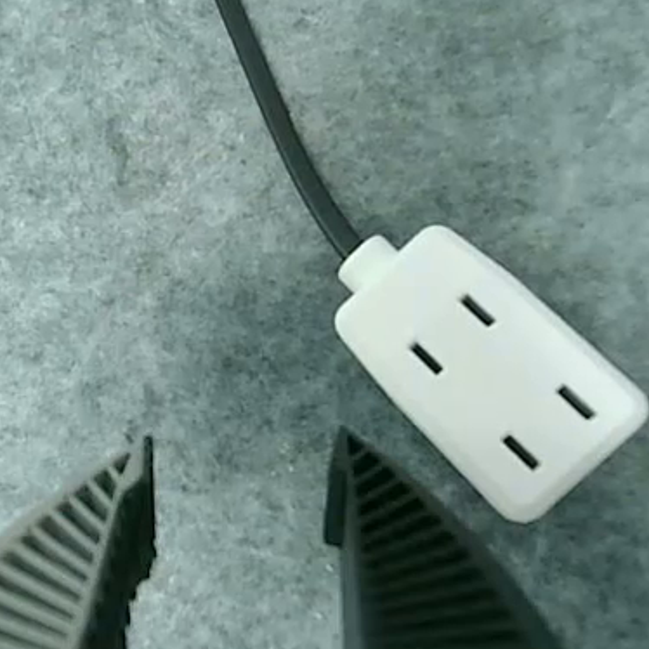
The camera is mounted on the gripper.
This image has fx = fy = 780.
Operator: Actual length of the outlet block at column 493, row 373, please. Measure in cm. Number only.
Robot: 5.5
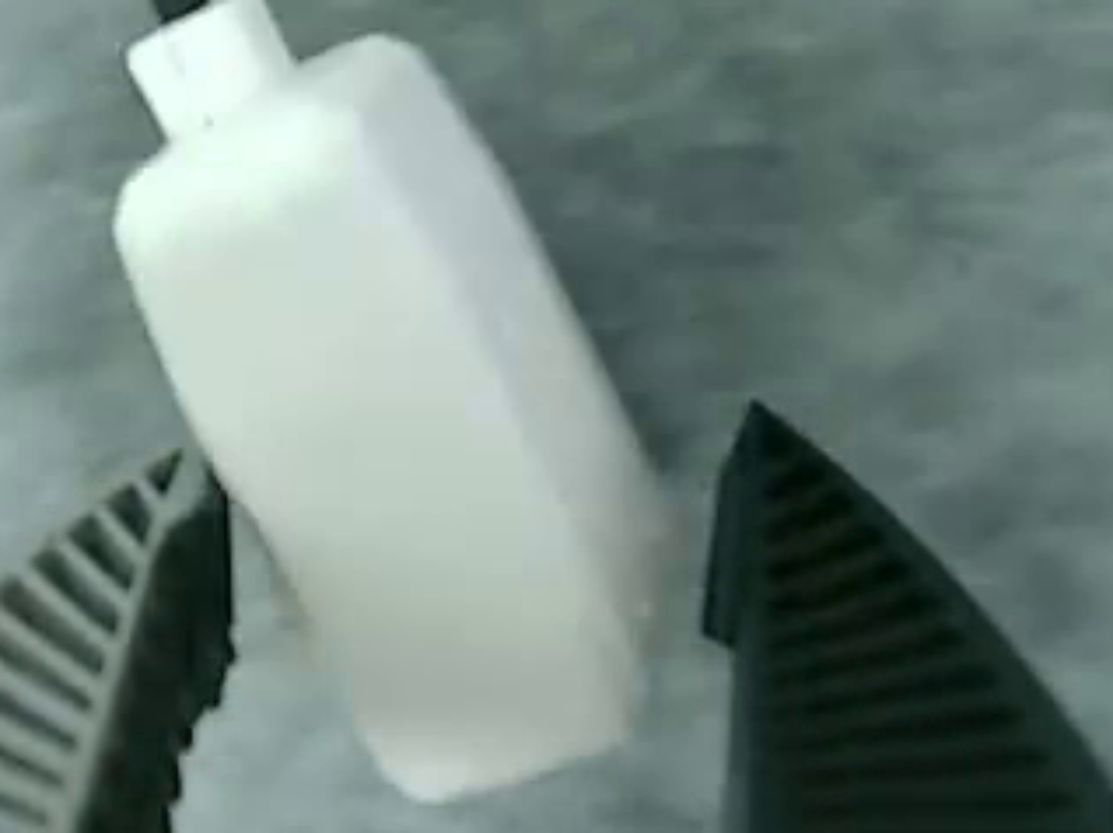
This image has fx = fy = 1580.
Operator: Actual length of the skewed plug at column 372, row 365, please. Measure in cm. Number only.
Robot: 6.0
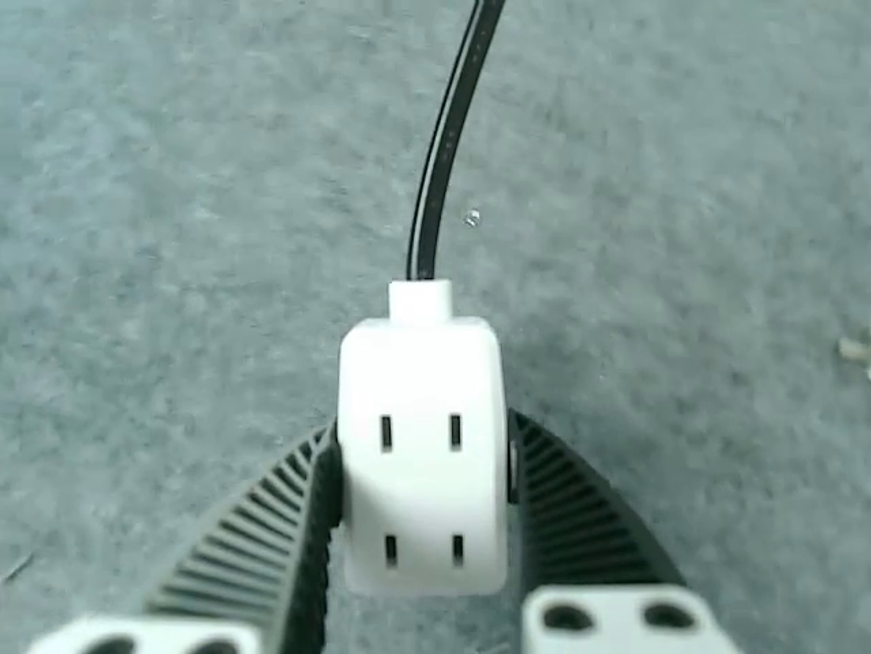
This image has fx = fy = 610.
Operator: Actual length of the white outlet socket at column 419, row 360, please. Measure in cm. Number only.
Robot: 5.6
